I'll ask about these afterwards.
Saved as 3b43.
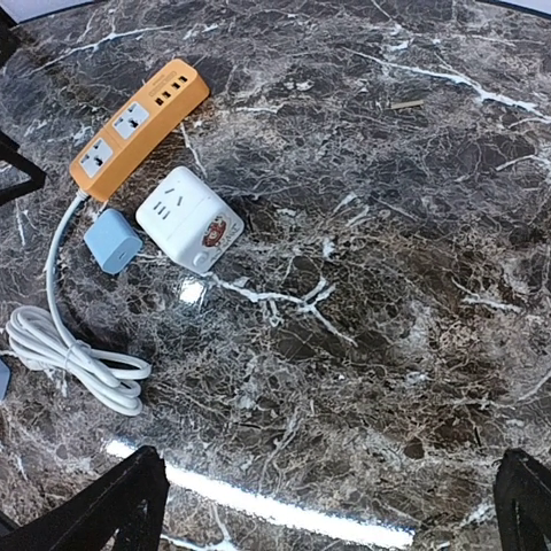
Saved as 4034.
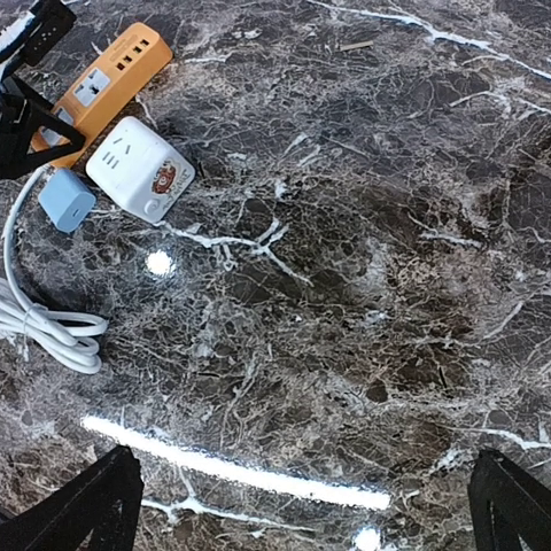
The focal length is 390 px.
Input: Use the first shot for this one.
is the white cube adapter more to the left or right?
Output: left
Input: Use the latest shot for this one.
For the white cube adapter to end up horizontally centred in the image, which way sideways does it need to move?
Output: right
